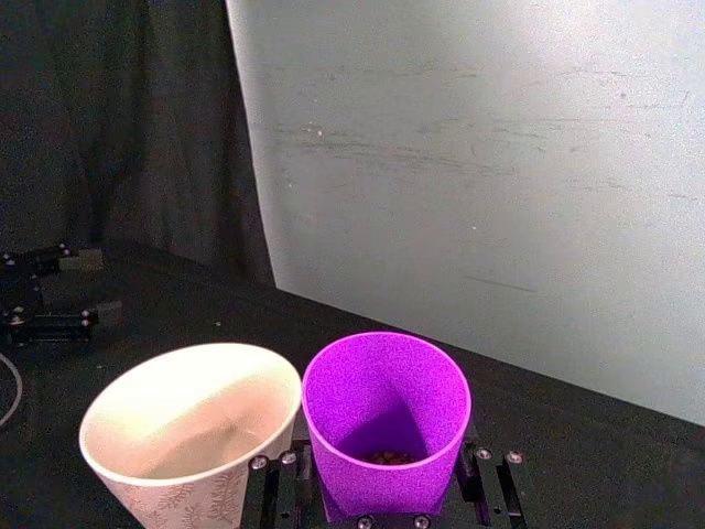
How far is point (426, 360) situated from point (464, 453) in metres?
0.03

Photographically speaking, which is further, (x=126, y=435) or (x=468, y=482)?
(x=126, y=435)

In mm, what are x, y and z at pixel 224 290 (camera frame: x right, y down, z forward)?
(-180, 36, 613)

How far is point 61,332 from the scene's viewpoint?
1.100ft

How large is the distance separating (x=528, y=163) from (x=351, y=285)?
43.4 cm

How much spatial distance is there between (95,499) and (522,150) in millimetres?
656

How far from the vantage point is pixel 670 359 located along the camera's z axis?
631 mm

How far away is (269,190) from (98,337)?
1.809 feet

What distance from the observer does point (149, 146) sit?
0.85 m

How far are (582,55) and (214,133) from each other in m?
0.66

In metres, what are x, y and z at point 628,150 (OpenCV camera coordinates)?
(0.371, -0.154, 0.577)

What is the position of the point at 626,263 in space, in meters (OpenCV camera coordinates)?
(0.397, -0.002, 0.623)

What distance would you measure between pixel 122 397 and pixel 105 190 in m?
0.67

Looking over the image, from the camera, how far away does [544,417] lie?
1.231ft

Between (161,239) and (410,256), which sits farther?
(161,239)

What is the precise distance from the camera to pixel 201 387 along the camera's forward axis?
1.100 feet

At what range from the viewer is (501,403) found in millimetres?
390

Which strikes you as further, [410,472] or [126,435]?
[126,435]

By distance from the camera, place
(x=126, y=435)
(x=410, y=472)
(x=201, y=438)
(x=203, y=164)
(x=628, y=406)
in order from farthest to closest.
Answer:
(x=203, y=164), (x=628, y=406), (x=201, y=438), (x=126, y=435), (x=410, y=472)

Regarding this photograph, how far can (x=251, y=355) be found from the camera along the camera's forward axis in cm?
33.5

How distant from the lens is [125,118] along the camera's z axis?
819mm

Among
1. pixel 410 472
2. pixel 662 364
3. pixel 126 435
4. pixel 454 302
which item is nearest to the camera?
pixel 410 472

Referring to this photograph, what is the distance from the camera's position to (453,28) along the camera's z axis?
2.145ft
